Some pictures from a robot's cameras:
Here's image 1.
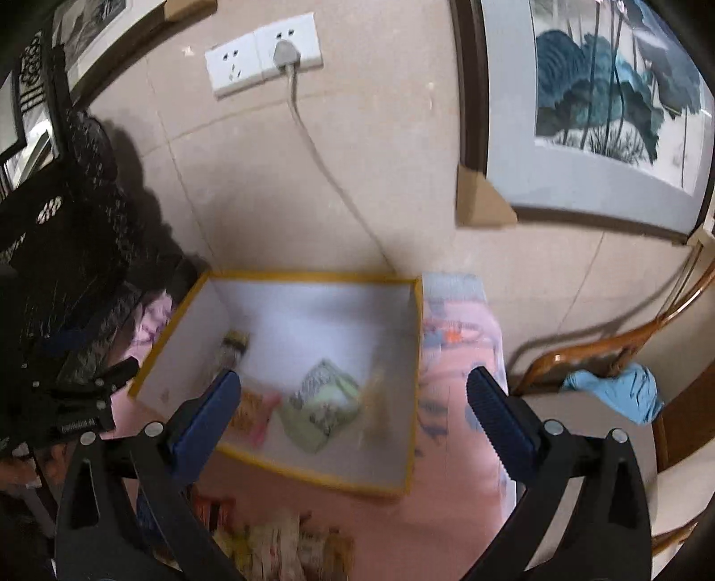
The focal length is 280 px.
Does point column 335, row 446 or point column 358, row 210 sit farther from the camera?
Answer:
Point column 358, row 210.
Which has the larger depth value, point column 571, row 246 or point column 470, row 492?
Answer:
Point column 571, row 246.
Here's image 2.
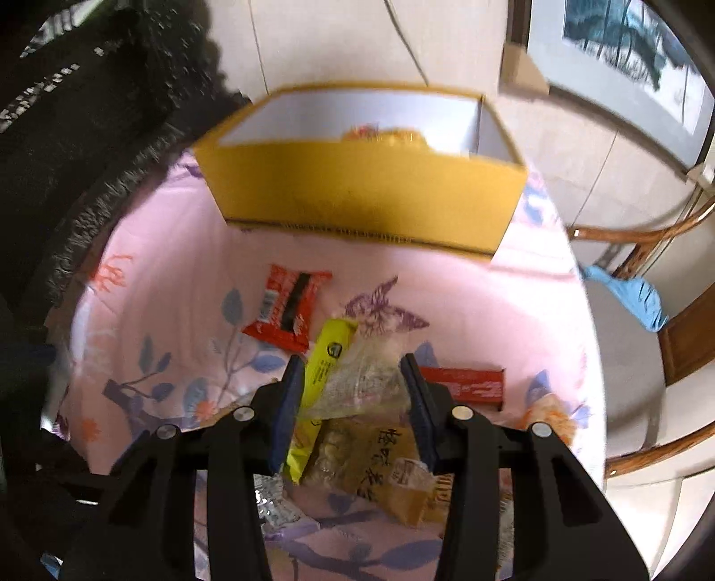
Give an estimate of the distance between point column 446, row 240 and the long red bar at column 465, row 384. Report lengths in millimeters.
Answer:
143 mm.
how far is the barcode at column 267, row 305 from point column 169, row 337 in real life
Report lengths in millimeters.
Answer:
127 mm.
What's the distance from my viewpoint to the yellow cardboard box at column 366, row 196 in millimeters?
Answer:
241 mm.
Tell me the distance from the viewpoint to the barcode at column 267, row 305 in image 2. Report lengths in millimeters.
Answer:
236 mm.
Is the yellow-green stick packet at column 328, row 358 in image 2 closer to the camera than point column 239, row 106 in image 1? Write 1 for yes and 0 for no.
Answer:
1
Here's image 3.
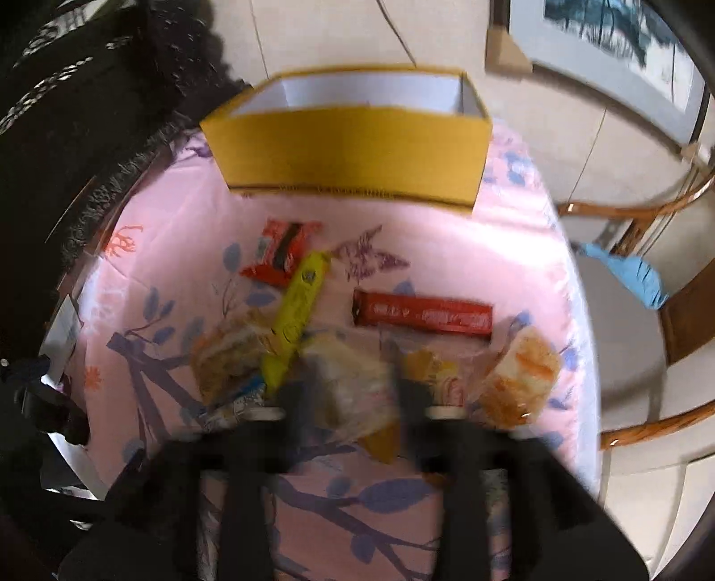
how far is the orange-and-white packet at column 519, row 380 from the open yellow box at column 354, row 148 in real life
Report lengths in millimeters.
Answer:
251 mm.
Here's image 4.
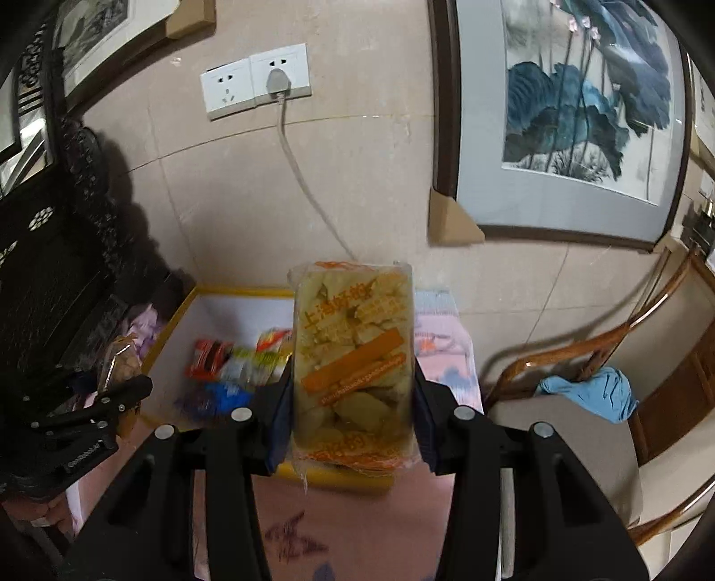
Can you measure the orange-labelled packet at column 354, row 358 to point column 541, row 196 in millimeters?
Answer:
440 mm.
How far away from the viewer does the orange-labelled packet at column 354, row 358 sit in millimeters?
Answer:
100 mm.
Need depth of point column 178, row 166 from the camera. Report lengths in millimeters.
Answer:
379 mm.
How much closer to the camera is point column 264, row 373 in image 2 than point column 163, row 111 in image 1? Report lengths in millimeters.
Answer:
83 mm.
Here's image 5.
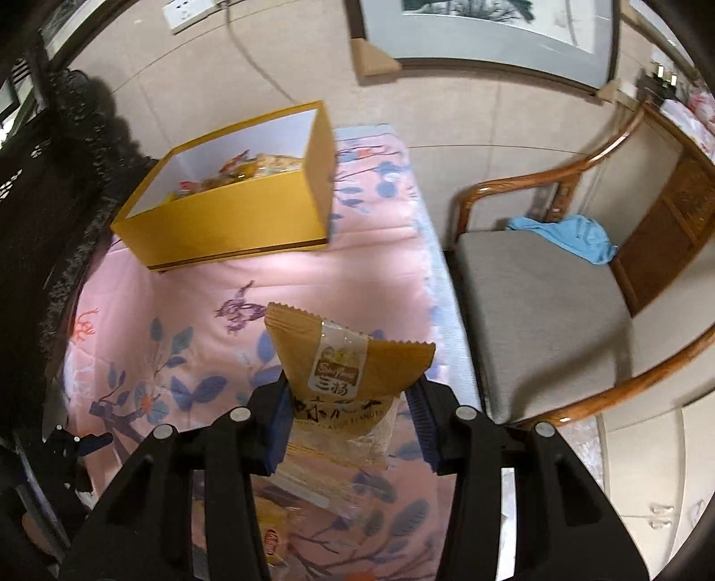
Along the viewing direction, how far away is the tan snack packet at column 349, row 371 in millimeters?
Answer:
95 mm.
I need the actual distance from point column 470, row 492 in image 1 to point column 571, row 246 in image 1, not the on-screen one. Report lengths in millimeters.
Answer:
450 mm.
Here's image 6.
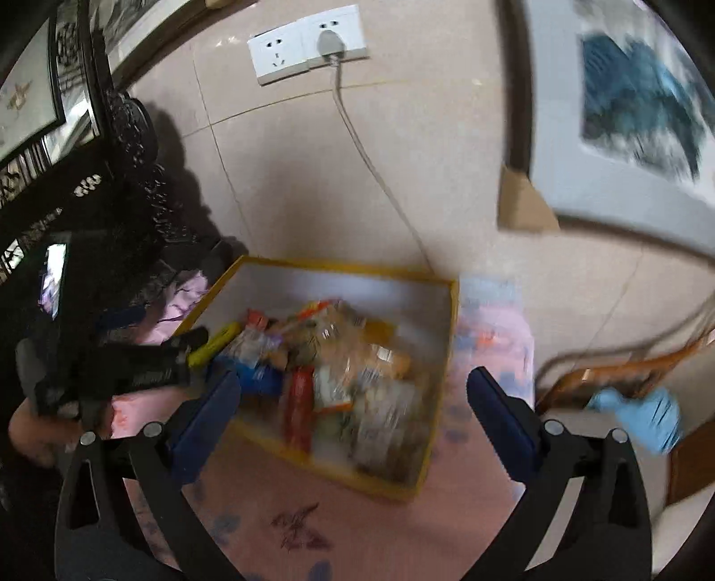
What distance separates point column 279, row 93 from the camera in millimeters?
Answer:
320 mm.
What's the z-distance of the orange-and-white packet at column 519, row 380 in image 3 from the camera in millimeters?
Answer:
147 mm.
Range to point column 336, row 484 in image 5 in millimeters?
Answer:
198 mm.
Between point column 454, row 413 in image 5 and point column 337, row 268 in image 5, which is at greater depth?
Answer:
Point column 337, row 268 in image 5.
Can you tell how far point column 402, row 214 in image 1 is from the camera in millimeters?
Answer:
417 mm.
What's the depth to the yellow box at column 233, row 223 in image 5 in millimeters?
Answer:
299 mm.
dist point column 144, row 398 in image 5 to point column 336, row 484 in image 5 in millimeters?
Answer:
267 mm.
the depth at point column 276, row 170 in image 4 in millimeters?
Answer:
393 mm.
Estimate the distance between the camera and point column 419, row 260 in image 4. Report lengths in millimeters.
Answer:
492 mm.
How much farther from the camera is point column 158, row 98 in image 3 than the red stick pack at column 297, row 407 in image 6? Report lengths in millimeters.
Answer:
71 mm.
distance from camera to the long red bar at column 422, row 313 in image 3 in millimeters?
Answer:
217 mm.
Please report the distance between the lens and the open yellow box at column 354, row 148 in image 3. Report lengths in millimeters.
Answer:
251 mm.
